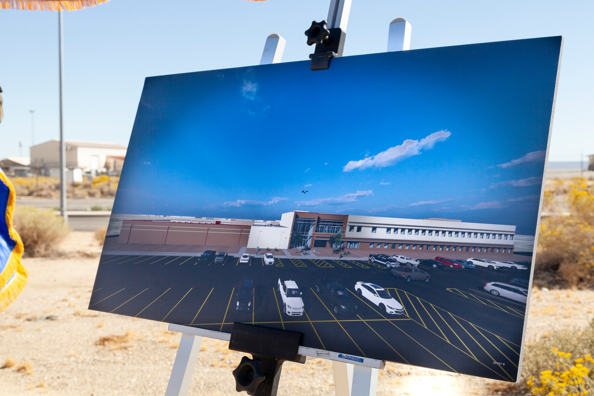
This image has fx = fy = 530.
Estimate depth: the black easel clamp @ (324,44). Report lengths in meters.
1.090 m.

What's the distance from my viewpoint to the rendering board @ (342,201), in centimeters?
99.7 cm.

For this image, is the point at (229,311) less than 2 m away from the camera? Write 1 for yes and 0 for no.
1

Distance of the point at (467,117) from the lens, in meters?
0.909 m.

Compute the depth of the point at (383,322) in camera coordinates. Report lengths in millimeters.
931 mm.

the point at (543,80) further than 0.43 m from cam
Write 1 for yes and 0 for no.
1

